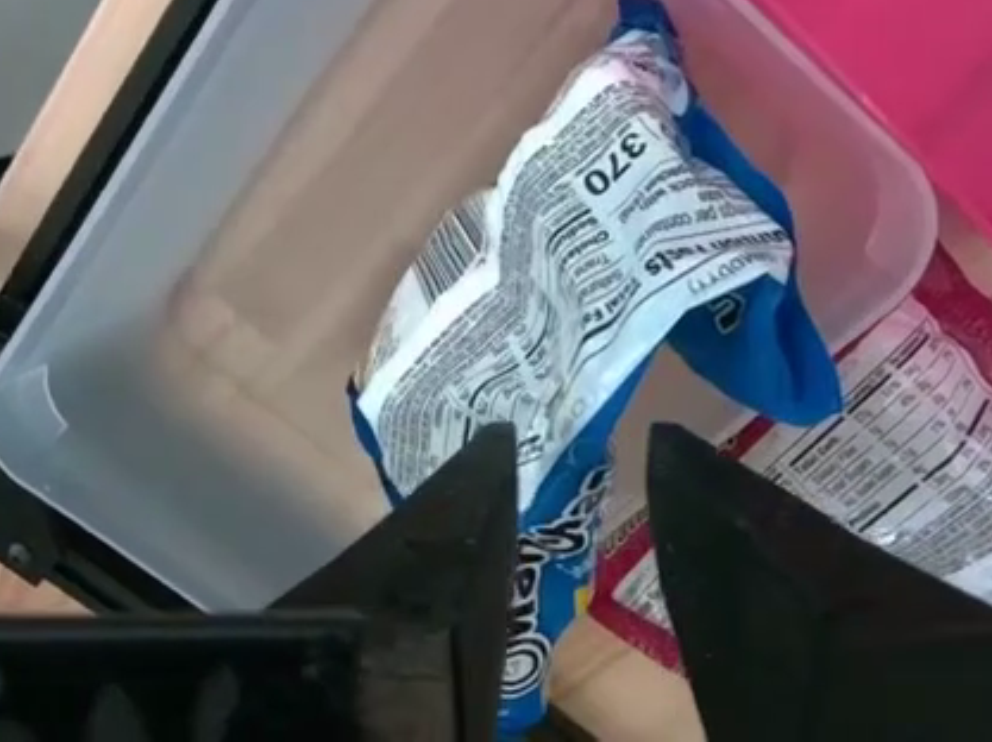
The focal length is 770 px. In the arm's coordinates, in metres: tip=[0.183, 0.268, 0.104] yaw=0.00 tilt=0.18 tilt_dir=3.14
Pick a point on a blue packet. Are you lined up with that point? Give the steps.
Blue packet: pixel (576, 265)
Where the gripper would land: (591, 416)
Offset right in the image ≈ -0.005 m
Offset up in the image ≈ 0.020 m
Image right, in the arm's axes = (cos(yaw), sin(yaw)) = (cos(0.00), sin(0.00)) = (1.000, 0.000)
Image up, in the arm's axes = (-sin(yaw), cos(yaw)) = (0.000, 1.000)
Move = offset right * image right + offset up * image up = -0.005 * (1.000, 0.000) + 0.020 * (0.000, 1.000) = (-0.005, 0.020) m
Goal = tip + move = (0.183, 0.268) + (-0.005, 0.020) = (0.178, 0.288) m
Distance to move = sqrt((-0.005)^2 + 0.020^2) = 0.021 m
Lined up (within 0.02 m)? 0.021 >= 0.02, so no
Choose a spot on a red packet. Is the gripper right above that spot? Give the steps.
Red packet: pixel (959, 479)
Where the gripper would land: (591, 416)
Offset right in the image ≈ 0.080 m
Offset up in the image ≈ -0.039 m
Image right, in the arm's axes = (cos(yaw), sin(yaw)) = (cos(0.00), sin(0.00)) = (1.000, 0.000)
Image up, in the arm's axes = (-sin(yaw), cos(yaw)) = (0.000, 1.000)
Move = offset right * image right + offset up * image up = 0.080 * (1.000, 0.000) + (-0.039) * (0.000, 1.000) = (0.080, -0.039) m
Goal = tip + move = (0.183, 0.268) + (0.080, -0.039) = (0.263, 0.229) m
Distance to move = sqrt(0.080^2 + (-0.039)^2) = 0.089 m
Lined up (within 0.02 m)? 0.089 >= 0.02, so no
